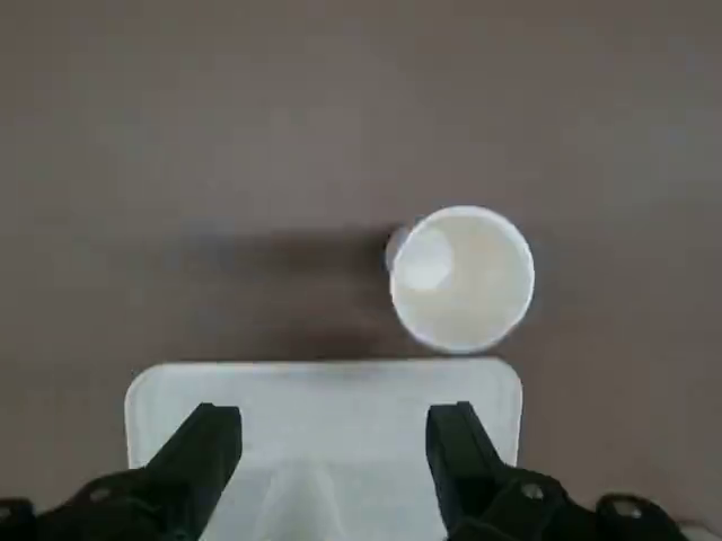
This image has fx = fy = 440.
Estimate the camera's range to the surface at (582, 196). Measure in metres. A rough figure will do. 0.34 m or so.
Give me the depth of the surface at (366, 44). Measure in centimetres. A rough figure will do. The depth is 31 cm.
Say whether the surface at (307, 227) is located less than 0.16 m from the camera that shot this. no
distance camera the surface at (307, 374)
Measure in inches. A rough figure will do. Estimated at 13 in.
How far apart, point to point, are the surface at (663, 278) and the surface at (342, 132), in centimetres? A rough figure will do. Somewhere around 29 cm.
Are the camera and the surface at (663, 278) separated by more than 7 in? yes
